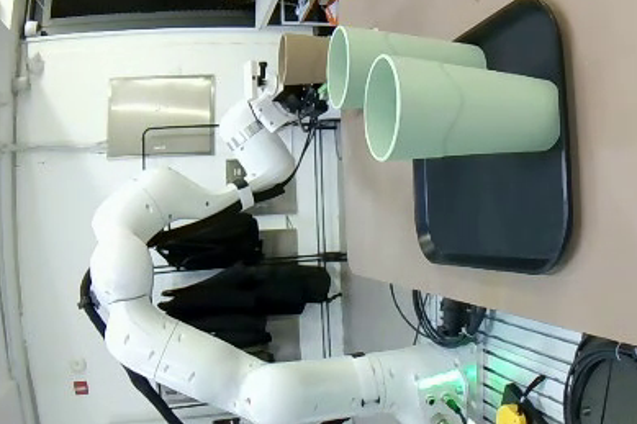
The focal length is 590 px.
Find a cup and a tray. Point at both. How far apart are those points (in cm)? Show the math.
Cup: at (428, 110), depth ≈ 43.9 cm
Tray: at (490, 210), depth ≈ 63.5 cm
Gap across the image ≈ 9.1 cm
Depth gap = 63.5 - 43.9 = 19.6 cm
Straight-line distance = √(gap across the image² + depth gap²) = √(9.1² + 19.6²) = 21.6 cm
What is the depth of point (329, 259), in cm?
435.4
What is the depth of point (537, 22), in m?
0.508
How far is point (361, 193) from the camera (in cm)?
106.7
